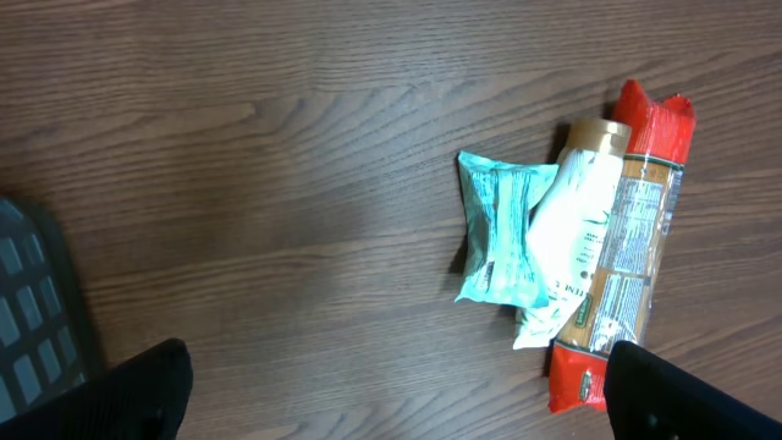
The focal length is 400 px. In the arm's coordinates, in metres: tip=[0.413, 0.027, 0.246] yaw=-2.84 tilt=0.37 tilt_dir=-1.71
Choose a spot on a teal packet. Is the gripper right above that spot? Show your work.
Teal packet: at (504, 187)
Going straight down, the gripper lands at: (342, 224)
Error right in the picture ~ 0.129 m
Error up in the picture ~ 0.034 m
Picture right, in the arm's axes = (cos(yaw), sin(yaw)) = (cos(-2.84), sin(-2.84)) = (-0.955, -0.297)
Picture up, in the arm's axes = (-sin(yaw), cos(yaw)) = (0.297, -0.955)
Move = error right * picture right + error up * picture up = 0.129 * (-0.955, -0.297) + 0.034 * (0.297, -0.955) = (-0.113, -0.071) m
Goal = tip + move = (0.413, 0.027) + (-0.113, -0.071) = (0.300, -0.044) m
Distance to move = sqrt((-0.113)**2 + (-0.071)**2) = 0.133 m
Lined up (within 0.02 m)? 0.133 >= 0.02, so no
